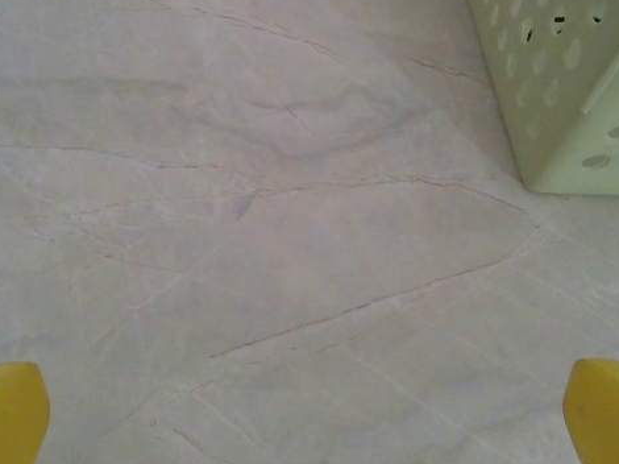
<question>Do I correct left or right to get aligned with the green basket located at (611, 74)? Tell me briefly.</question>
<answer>Hmm, right.</answer>
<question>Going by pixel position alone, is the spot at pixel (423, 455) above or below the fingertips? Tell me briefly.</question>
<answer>In the picture, the spot at pixel (423, 455) is below the fingertips.</answer>
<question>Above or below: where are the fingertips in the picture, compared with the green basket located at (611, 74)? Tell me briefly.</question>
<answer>The fingertips appear below the green basket located at (611, 74) in the picture.</answer>
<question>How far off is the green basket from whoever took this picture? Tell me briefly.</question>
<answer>Maybe 0.132 meters.</answer>
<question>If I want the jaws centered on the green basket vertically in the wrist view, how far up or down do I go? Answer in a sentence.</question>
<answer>The green basket is 0.042 meters up.</answer>
